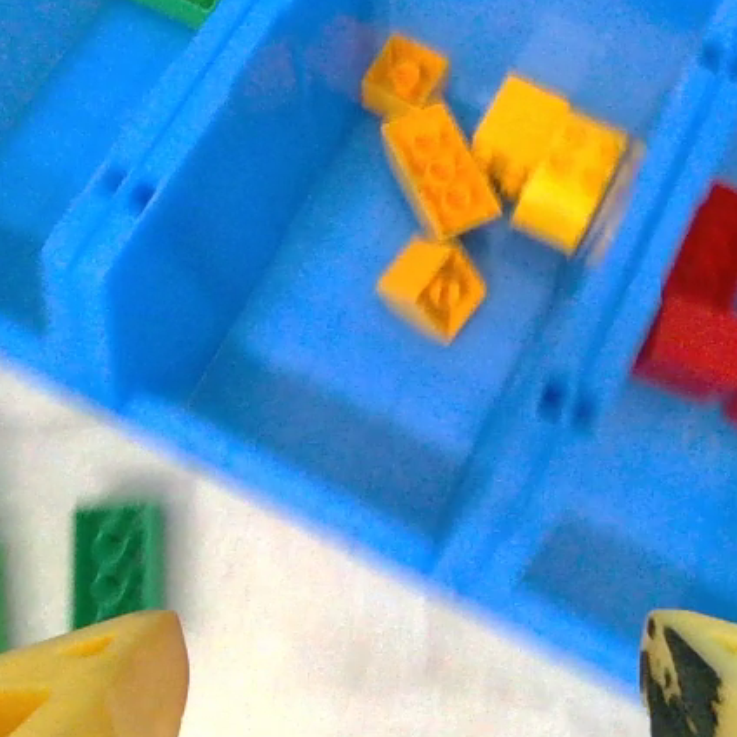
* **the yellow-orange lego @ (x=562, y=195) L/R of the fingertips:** right
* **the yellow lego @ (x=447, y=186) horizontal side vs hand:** right
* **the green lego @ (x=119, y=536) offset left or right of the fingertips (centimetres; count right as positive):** -11.8
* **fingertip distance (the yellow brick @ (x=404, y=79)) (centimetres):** 29.8
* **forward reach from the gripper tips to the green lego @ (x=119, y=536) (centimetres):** 15.4
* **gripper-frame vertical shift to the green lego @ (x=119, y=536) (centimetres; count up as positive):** -10.3
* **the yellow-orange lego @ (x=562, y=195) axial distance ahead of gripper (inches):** 9.3
